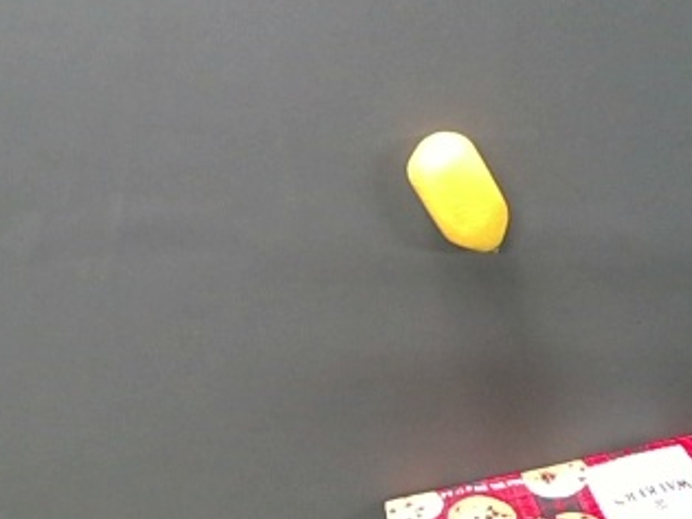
[request] Along the viewing direction, how far away is the point at (543, 423)? A rough figure will do.
[reply] 62 cm
[request] From where this photo was taken, how far away is the point at (29, 405)? A rough figure will do.
[reply] 61 cm
[request] the depth at the point at (635, 293)? A rough figure will do.
[reply] 60 cm
[request] How far away does the point at (185, 370) sit from the point where this was shot? A rough figure will do.
[reply] 61 cm
[request] What distance is the point at (328, 414) from the camera at? A rough figure will do.
[reply] 62 cm
[request] Taking depth into account, what's the distance between the point at (543, 423) and the point at (328, 414)? A rough figure will do.
[reply] 16 cm
